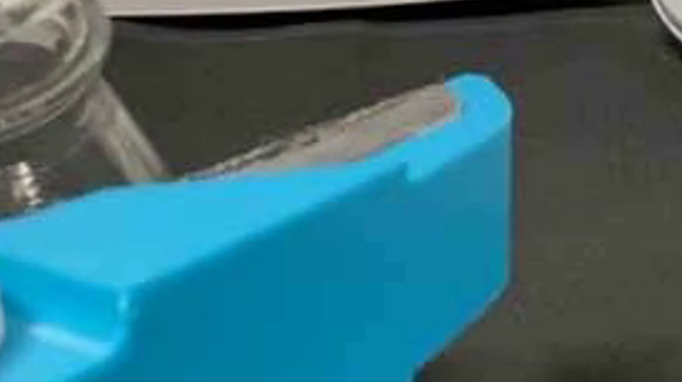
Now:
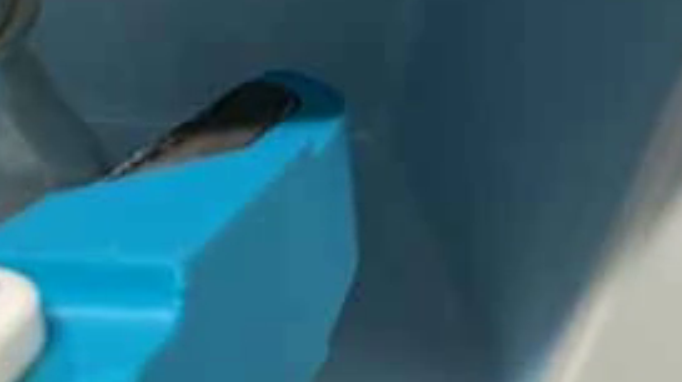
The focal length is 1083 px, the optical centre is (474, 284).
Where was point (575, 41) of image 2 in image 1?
out of view
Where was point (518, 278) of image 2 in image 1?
out of view
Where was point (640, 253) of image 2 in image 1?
out of view
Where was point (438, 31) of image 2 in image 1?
out of view
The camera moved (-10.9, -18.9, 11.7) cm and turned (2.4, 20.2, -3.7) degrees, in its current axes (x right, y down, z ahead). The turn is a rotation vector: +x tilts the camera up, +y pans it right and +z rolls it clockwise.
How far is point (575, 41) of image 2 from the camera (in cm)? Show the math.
In image 1: out of view, so can't triangulate
Estimated depth: about 21.7 cm
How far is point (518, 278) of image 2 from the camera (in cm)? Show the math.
In image 1: out of view, so can't triangulate
Estimated depth: about 23.8 cm
